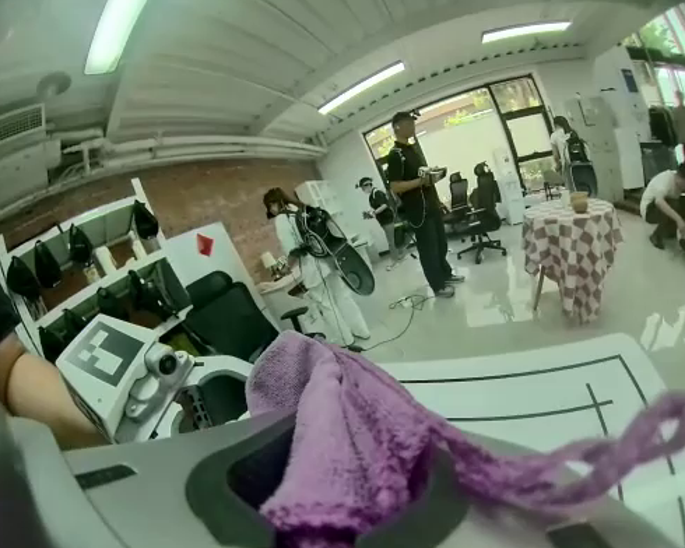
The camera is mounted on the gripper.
Query: How far is the spot at pixel (290, 179) beyond the spot at pixel (162, 339) as seen from the camera? No need to be exact.
Result: It's 2.5 m deeper.
Query: How far is the spot at pixel (208, 306) from me, looking through this camera? No need to be exact.
Result: Somewhere near 1.3 m.
Query: Tell me the distance from the viewpoint to the spot at pixel (203, 266). No need to be exact.
Result: Close to 1.5 m.
Query: Can you estimate how far the spot at pixel (290, 179) is from the spot at pixel (366, 200)? No need to be exact.
Result: The distance is about 1.7 m.
